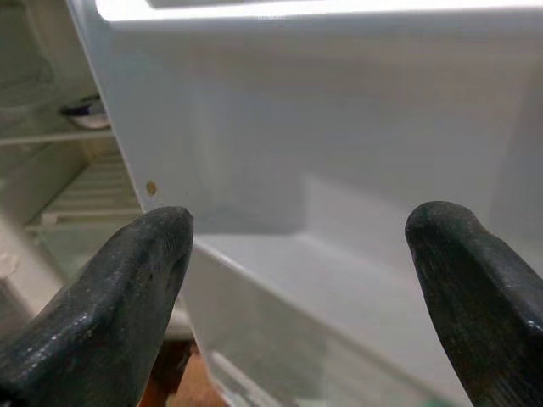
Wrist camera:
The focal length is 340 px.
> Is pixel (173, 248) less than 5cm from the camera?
no
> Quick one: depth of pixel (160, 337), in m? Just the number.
0.083
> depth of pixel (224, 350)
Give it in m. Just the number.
0.477
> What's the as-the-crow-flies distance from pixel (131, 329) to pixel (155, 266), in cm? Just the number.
1.4
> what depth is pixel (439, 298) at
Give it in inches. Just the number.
3.3
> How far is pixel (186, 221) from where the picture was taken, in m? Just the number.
0.098
